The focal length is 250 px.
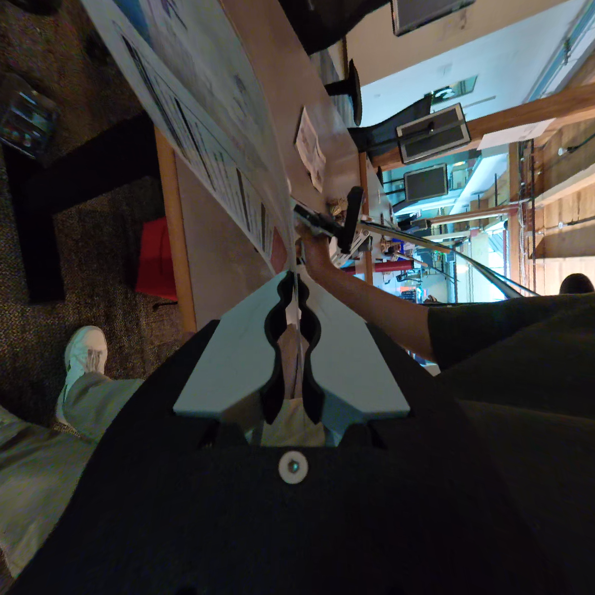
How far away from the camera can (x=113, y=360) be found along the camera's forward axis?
883 millimetres

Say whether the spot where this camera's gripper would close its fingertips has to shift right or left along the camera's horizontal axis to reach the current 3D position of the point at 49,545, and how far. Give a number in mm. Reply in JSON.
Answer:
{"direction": "left", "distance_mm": 43}

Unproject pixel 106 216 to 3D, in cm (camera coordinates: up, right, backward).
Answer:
(28.8, -67.4, -88.3)

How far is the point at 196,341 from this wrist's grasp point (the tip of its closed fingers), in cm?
8.1

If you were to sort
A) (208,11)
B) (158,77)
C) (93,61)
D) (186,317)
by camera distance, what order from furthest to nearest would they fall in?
(93,61) → (186,317) → (158,77) → (208,11)

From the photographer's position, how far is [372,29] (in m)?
3.888

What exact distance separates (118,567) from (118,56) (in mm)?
167

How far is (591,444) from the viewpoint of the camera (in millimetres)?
181

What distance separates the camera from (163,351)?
3.448 ft

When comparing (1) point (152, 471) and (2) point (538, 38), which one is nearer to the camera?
(1) point (152, 471)

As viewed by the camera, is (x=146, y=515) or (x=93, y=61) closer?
(x=146, y=515)

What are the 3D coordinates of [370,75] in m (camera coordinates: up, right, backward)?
(3.551, 1.167, -3.992)

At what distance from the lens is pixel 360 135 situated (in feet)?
5.936

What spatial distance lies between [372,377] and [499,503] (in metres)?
0.035

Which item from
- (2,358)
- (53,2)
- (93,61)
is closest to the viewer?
(2,358)

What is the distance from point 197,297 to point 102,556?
0.322 meters

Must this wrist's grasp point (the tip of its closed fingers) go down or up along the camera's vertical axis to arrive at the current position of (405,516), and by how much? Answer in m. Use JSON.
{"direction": "down", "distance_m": 0.053}

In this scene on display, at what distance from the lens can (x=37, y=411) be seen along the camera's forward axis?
27.62 inches

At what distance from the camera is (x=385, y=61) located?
386.9 centimetres

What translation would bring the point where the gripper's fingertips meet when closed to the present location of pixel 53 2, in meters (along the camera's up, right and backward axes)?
(0.878, -0.738, -0.602)

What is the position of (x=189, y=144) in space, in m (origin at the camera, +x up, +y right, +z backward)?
(0.073, -0.052, -0.119)

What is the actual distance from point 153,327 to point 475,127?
2755 mm

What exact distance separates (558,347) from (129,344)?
3.703 ft

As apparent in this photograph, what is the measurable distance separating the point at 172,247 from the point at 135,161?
27.1 centimetres

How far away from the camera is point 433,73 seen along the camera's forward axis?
12.816 ft

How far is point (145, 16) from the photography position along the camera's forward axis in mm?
93

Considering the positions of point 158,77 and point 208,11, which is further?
point 158,77
